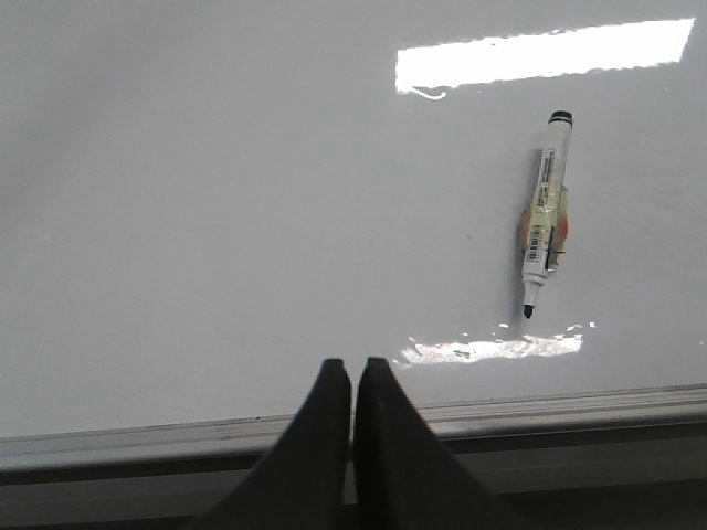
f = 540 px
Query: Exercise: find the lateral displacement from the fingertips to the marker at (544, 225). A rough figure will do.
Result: Right by 5 inches.
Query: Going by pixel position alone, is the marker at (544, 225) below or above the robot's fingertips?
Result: Above.
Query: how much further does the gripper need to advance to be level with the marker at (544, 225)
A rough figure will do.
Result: 9 inches.
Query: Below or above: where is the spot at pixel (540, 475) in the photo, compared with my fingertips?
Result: Below.
